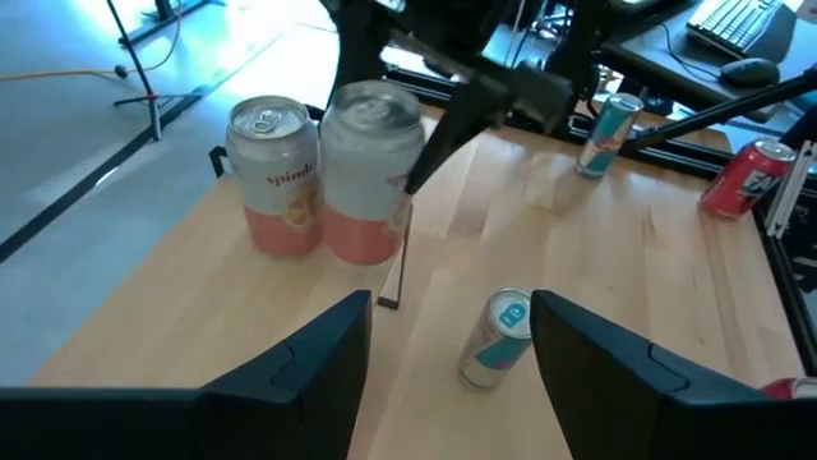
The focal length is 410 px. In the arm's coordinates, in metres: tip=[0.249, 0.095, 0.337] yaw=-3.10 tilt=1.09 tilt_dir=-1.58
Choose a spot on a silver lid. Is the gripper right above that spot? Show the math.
Silver lid: at (268, 116)
Spot straight below the gripper: below the image
Error right in the image: about -0.104 m
Error up in the image: about 0.192 m
Image right, in the arm's axes = (cos(yaw), sin(yaw)) = (cos(-3.10), sin(-3.10)) = (-0.999, -0.042)
Image up, in the arm's axes = (-sin(yaw), cos(yaw)) = (0.042, -0.999)
Move = error right * image right + error up * image up = -0.104 * (-0.999, -0.042) + 0.192 * (0.042, -0.999) = (0.112, -0.187) m
New position = tip + move = (0.249, 0.095) + (0.112, -0.187) = (0.361, -0.092) m
Length of the move = sqrt(0.112^2 + (-0.187)^2) = 0.218 m
Lined up (within 0.02 m)? 0.218 >= 0.02, so no
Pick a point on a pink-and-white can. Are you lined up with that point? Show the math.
Pink-and-white can: at (373, 138)
Spot straight below the gripper: below the image
Error right in the image: about -0.029 m
Error up in the image: about 0.142 m
Image right, in the arm's axes = (cos(yaw), sin(yaw)) = (cos(-3.10), sin(-3.10)) = (-0.999, -0.042)
Image up, in the arm's axes = (-sin(yaw), cos(yaw)) = (0.042, -0.999)
Move = error right * image right + error up * image up = -0.029 * (-0.999, -0.042) + 0.142 * (0.042, -0.999) = (0.035, -0.141) m
New position = tip + move = (0.249, 0.095) + (0.035, -0.141) = (0.284, -0.046) m
Length of the move = sqrt(0.035^2 + (-0.141)^2) = 0.145 m
Lined up (within 0.02 m)? 0.145 >= 0.02, so no
